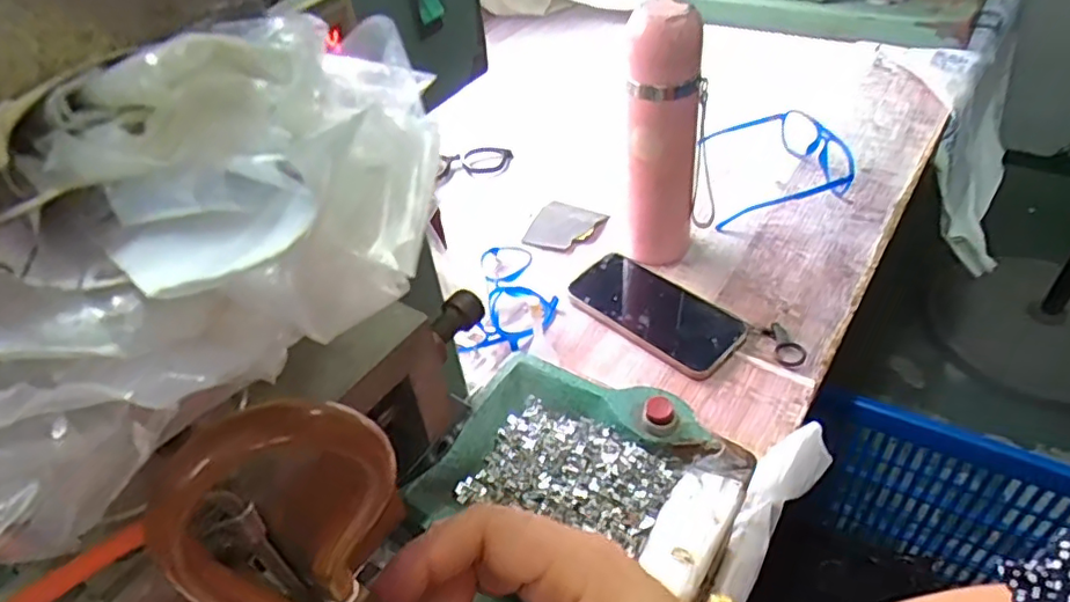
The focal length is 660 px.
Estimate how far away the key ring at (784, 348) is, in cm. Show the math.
Opposite edges: (765, 328), (801, 365)
Physical size across the line of sight ≈ 4.5 cm
Size in the image = √((801 − 765)² + (365 − 328)²) = 52 px
Depth = focal length × physical size / size in the image = 660 × 4.5 / 52 = 57.1 cm
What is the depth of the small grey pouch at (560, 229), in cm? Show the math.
Opposite edges: (522, 241), (608, 217)
Physical size across the line of sight ≈ 9.9 cm
Size in the image = √((608 − 522)² + (241 − 217)²) = 89 px
Depth = focal length × physical size / size in the image = 660 × 9.9 / 89 = 73.4 cm
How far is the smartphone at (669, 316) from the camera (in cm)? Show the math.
Opposite edges: (581, 273), (729, 356)
Physical size across the line of sight ≈ 15.7 cm
Size in the image = √((729 − 581)² + (356 − 273)²) = 170 px
Depth = focal length × physical size / size in the image = 660 × 15.7 / 170 = 61.0 cm
